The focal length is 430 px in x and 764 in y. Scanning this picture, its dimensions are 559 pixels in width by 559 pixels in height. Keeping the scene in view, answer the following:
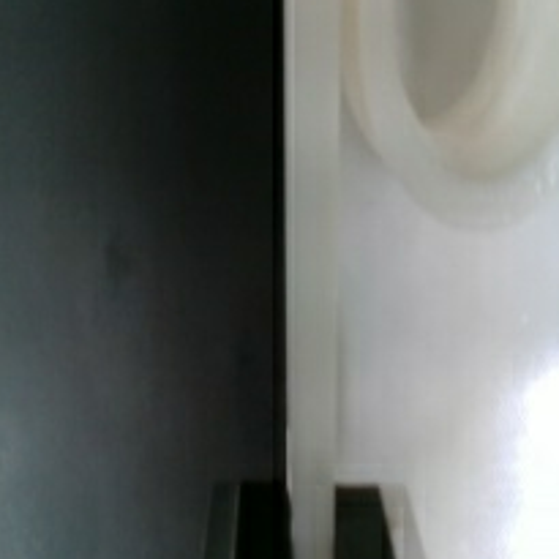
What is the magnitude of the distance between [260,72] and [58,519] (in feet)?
0.259

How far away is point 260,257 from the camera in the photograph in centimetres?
9.6

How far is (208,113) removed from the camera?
0.290ft

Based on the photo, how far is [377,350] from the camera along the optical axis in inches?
4.32

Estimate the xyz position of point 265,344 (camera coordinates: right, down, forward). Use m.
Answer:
(-0.003, 0.008, 0.099)

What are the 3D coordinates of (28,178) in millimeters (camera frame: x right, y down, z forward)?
(-53, -12, 91)

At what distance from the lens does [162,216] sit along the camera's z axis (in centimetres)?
9.2

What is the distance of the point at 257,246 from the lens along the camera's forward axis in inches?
3.75

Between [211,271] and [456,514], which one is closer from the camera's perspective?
[211,271]

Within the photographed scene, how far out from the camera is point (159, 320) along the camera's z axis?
0.317 ft

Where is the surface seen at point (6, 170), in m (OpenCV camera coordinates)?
(-0.058, -0.013, 0.091)

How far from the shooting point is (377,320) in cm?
10.8

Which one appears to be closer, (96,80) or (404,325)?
(96,80)

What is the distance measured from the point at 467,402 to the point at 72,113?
0.101m

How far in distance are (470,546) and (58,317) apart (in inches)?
4.30

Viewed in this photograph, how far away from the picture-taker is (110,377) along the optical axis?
99 mm

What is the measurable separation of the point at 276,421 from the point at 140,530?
0.038m

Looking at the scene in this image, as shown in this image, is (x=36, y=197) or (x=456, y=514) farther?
(x=456, y=514)

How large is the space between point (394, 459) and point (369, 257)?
0.104ft

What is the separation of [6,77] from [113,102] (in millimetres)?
22

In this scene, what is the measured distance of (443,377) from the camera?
0.110 metres
